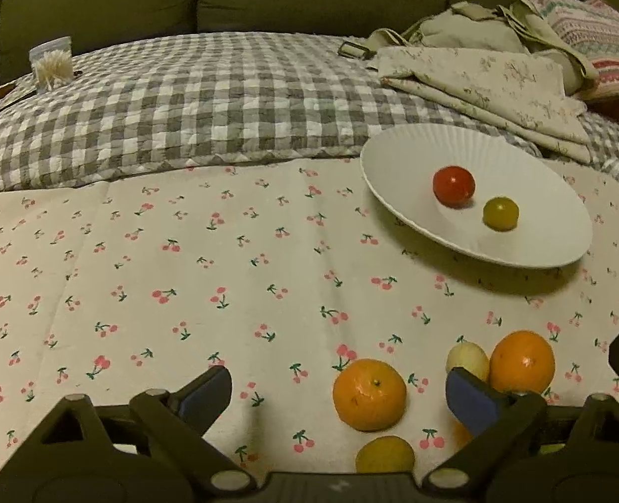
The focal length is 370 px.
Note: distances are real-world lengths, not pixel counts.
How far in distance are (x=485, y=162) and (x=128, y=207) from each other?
1.128 ft

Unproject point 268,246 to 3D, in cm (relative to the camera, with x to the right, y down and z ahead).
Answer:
(-2.9, -0.4, 26.7)

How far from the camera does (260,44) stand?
0.58m

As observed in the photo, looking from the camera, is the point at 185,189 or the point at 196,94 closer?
the point at 185,189

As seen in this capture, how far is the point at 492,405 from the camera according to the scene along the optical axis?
0.297 feet

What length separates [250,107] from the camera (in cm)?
34.7

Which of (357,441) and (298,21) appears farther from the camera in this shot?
(298,21)

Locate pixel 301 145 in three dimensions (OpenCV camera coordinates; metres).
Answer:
(-0.008, -0.102, 0.347)

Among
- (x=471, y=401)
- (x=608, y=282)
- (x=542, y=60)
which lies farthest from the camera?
(x=542, y=60)

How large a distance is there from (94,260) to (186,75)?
0.779ft

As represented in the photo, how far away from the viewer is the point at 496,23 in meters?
0.57

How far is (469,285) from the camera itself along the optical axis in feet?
0.81

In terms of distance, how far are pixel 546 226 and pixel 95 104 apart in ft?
1.52

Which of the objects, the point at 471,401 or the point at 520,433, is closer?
the point at 520,433

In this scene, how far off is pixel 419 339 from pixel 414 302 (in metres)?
0.03

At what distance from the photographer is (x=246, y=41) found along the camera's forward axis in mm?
593

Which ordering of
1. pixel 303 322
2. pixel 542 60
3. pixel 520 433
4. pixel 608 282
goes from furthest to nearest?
pixel 542 60 > pixel 608 282 > pixel 303 322 > pixel 520 433

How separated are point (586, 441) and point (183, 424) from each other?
0.09 metres

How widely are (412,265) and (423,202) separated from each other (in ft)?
0.23

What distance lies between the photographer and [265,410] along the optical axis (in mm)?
178

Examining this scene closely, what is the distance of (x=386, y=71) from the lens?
387mm

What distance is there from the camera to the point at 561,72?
0.44 m

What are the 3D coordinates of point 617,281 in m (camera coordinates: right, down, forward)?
(0.279, 0.021, 0.251)
